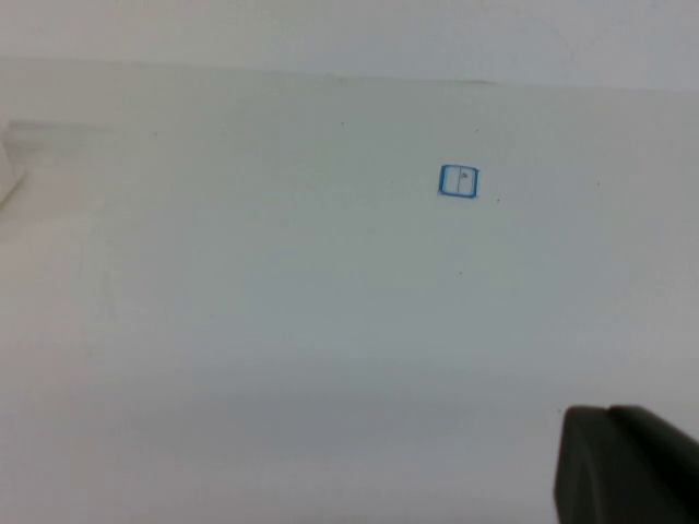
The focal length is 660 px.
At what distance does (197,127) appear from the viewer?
510mm

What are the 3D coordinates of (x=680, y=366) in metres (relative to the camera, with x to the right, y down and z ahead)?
(0.186, 0.053, 0.364)

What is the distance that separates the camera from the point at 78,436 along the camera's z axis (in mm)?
314

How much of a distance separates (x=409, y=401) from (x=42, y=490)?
0.573ft

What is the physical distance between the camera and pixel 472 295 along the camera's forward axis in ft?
1.292

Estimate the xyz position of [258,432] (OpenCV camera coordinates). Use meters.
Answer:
(-0.040, 0.079, 0.319)

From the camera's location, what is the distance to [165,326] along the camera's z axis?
1.197ft

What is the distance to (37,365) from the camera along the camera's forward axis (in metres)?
0.342

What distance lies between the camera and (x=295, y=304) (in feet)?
1.252

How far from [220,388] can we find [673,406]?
0.767 ft

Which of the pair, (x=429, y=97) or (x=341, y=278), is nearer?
(x=341, y=278)

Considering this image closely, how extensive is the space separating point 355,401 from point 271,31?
1.172 feet

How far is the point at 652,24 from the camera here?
547 mm

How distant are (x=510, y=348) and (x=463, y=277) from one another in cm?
5.8

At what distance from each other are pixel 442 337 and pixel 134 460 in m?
0.171

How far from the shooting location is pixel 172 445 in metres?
0.313

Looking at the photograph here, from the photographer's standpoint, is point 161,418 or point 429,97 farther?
point 429,97

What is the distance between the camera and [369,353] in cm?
35.8

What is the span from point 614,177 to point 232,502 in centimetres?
36.0

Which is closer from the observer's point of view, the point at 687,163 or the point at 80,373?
the point at 80,373

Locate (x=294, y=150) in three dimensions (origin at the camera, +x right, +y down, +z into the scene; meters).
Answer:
(-0.035, -0.090, 0.495)
